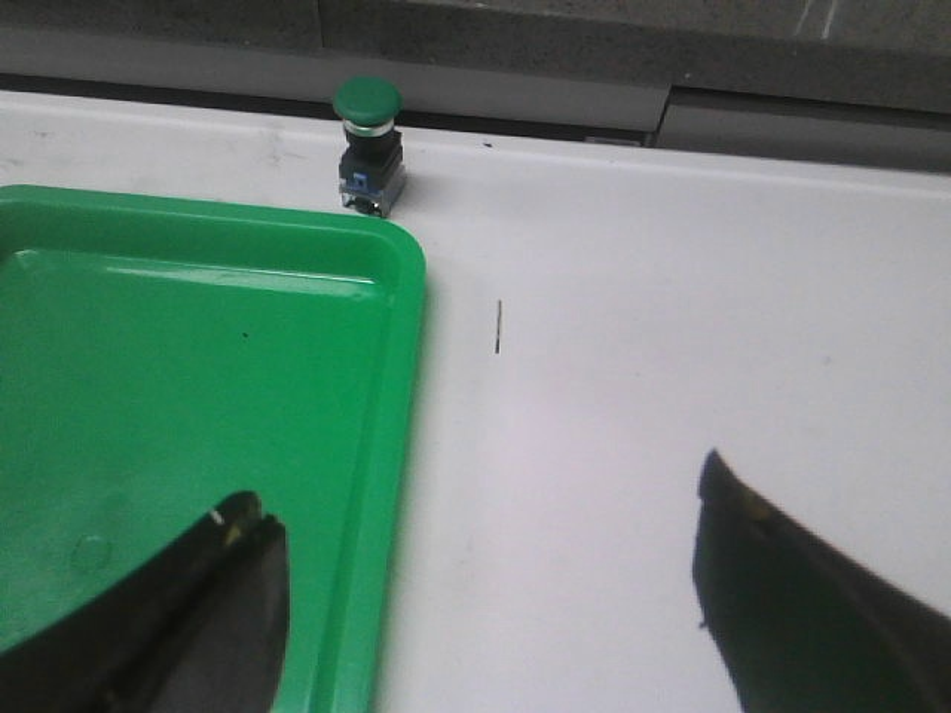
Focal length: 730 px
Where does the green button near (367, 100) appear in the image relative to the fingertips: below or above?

In the image, the green button near (367, 100) is above the fingertips.

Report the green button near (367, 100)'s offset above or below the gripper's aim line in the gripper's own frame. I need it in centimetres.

It's 5.2 centimetres up in the gripper's frame.

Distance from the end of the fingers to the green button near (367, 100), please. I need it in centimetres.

33.6 centimetres in a straight line.

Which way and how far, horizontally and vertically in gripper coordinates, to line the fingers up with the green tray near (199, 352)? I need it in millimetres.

You'd move 147 millimetres to the left and 71 millimetres down.

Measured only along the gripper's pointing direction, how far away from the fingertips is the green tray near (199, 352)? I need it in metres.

0.260 metres in the pointing direction.

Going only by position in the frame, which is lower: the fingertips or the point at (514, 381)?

In the frame, the fingertips appear lower than the point at (514, 381).

